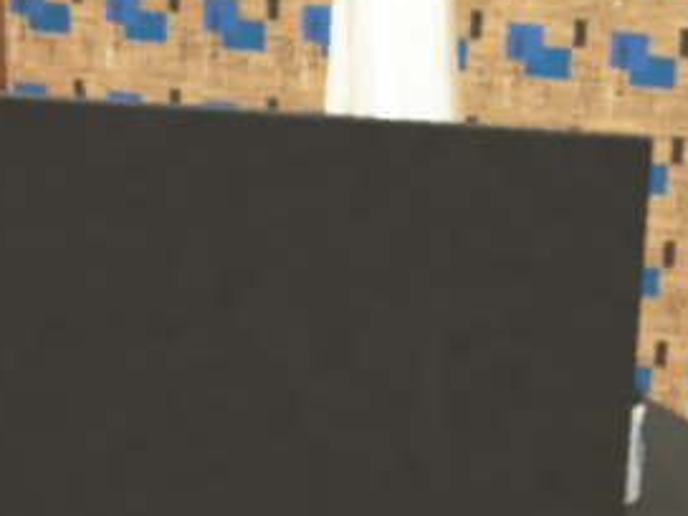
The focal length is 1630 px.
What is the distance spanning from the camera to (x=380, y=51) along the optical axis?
114.1 cm

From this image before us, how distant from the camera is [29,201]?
1.867ft

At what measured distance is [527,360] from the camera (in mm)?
559

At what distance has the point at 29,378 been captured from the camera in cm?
58.3

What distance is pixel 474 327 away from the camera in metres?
0.559

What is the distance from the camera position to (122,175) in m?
0.563
